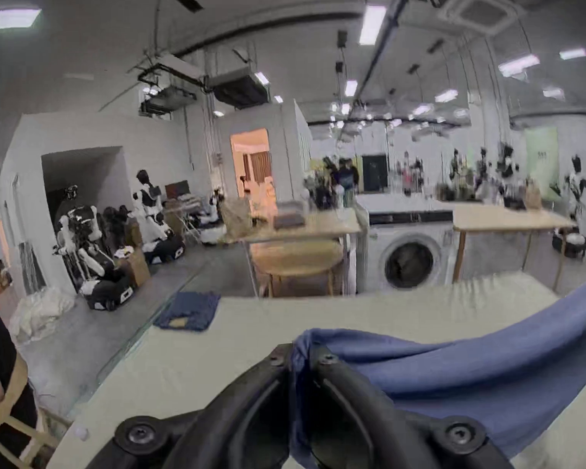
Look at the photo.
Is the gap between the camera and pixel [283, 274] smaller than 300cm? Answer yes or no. Yes.
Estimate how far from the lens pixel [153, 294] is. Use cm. About 219.5cm.
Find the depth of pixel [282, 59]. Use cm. About 587.2cm.
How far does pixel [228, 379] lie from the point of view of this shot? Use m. About 0.538m.
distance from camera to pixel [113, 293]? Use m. About 1.846m.
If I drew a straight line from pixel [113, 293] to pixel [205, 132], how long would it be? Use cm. About 479.1cm.
